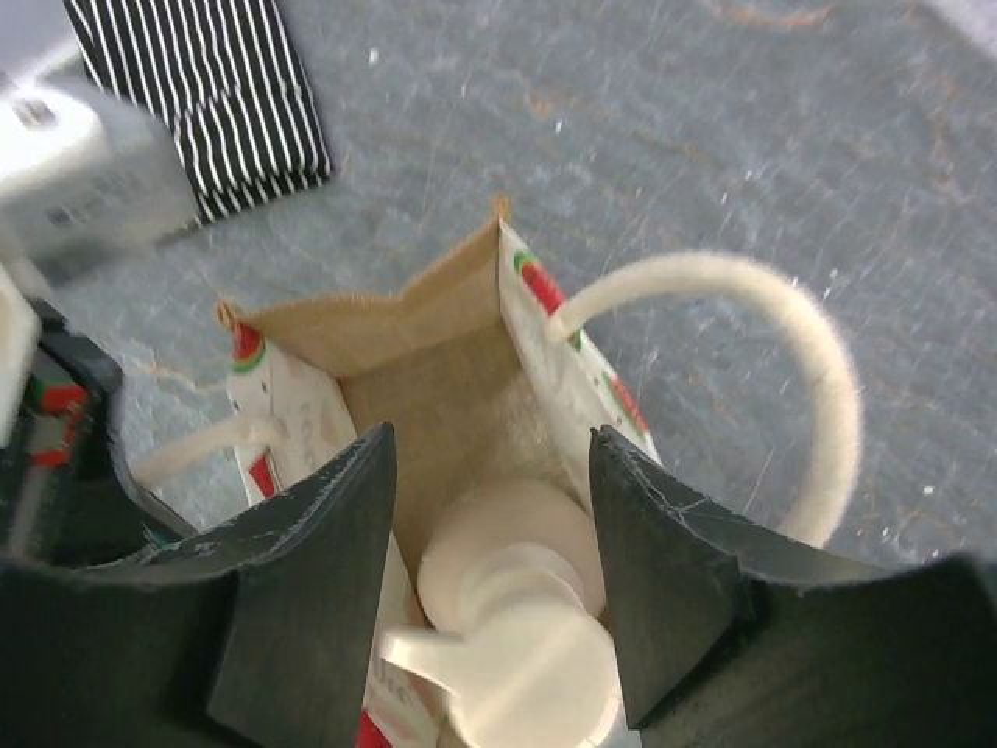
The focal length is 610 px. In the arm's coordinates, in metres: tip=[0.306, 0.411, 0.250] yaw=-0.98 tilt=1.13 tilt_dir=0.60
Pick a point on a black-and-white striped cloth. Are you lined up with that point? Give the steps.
Black-and-white striped cloth: pixel (212, 66)
Where the gripper would land, going straight down: (497, 492)
Error right in the image ~ -0.196 m
Error up in the image ~ 0.287 m
Image right, in the arm's axes = (cos(yaw), sin(yaw)) = (cos(-0.98), sin(-0.98)) = (0.557, -0.830)
Image up, in the arm's axes = (-sin(yaw), cos(yaw)) = (0.830, 0.557)
Move = error right * image right + error up * image up = -0.196 * (0.557, -0.830) + 0.287 * (0.830, 0.557) = (0.129, 0.323) m
Target = tip + move = (0.306, 0.411) + (0.129, 0.323) = (0.435, 0.734) m
Distance to move = sqrt(0.129**2 + 0.323**2) = 0.348 m
Lined up (within 0.02 m)? 0.348 >= 0.02, so no
